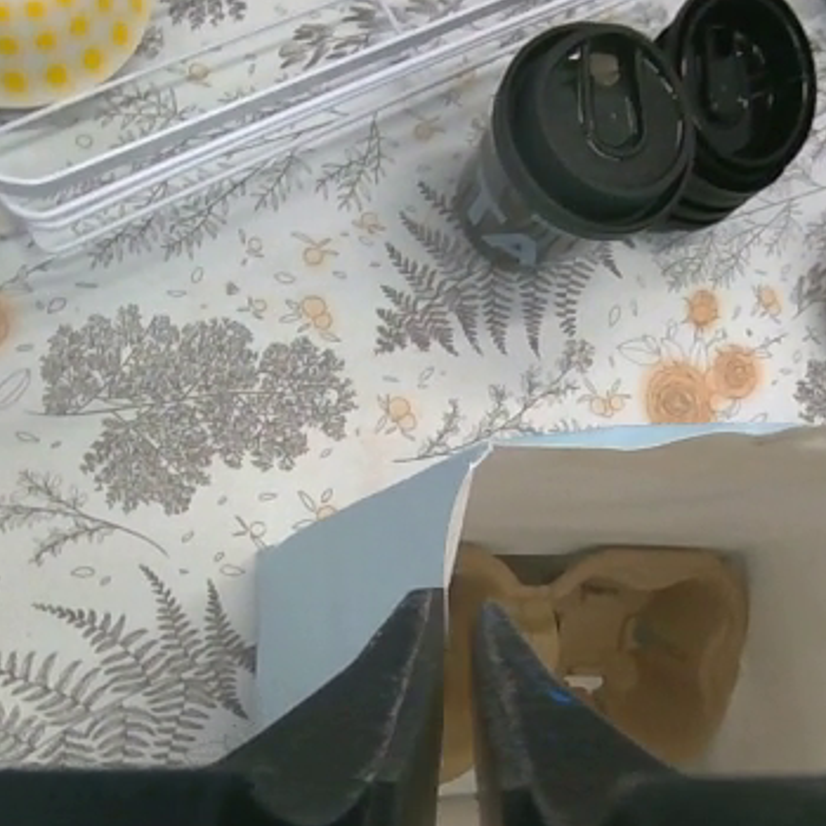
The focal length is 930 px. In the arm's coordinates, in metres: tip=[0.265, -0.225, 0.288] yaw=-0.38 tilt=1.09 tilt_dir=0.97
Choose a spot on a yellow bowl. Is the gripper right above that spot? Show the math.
Yellow bowl: pixel (22, 20)
Where the gripper would land: (221, 646)
Error right in the image ≈ -0.093 m
Error up in the image ≈ 0.228 m
Image right, in the arm's axes = (cos(yaw), sin(yaw)) = (cos(-0.38), sin(-0.38)) = (0.929, -0.371)
Image up, in the arm's axes = (-sin(yaw), cos(yaw)) = (0.371, 0.929)
Move = error right × image right + error up × image up = -0.093 × (0.929, -0.371) + 0.228 × (0.371, 0.929) = (-0.002, 0.246) m
New position = tip + move = (0.265, -0.225) + (-0.002, 0.246) = (0.263, 0.021) m
Distance to move = √((-0.002)² + 0.246²) = 0.246 m
Lined up (within 0.02 m)? 0.246 ≥ 0.02, so no
